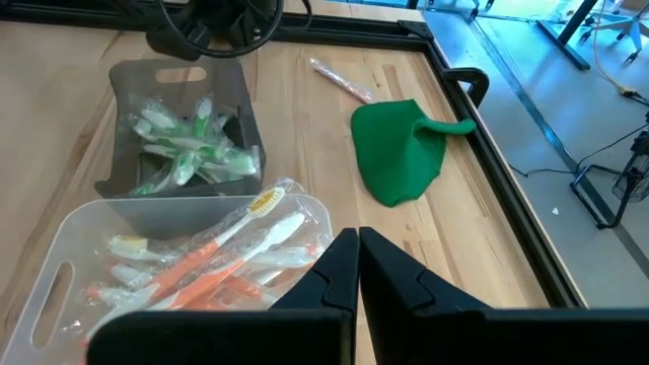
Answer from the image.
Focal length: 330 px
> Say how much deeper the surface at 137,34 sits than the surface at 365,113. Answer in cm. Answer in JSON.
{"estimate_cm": 7.8}
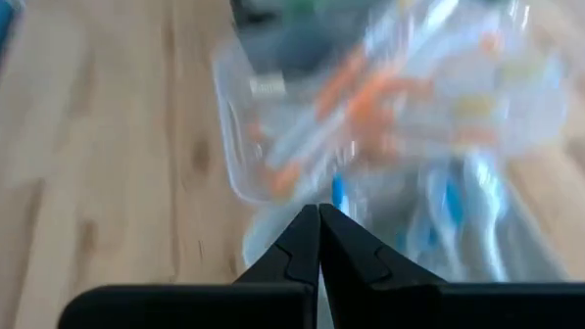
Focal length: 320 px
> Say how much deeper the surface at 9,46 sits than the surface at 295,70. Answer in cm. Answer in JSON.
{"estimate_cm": 14.4}
